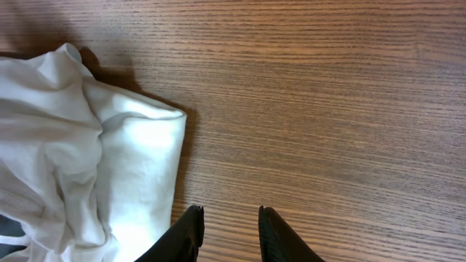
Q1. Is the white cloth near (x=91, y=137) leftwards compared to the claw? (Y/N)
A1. Y

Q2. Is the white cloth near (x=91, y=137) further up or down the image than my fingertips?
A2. The white cloth near (x=91, y=137) is further up in the image.

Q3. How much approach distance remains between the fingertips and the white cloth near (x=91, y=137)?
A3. 9.1 centimetres along the approach axis.

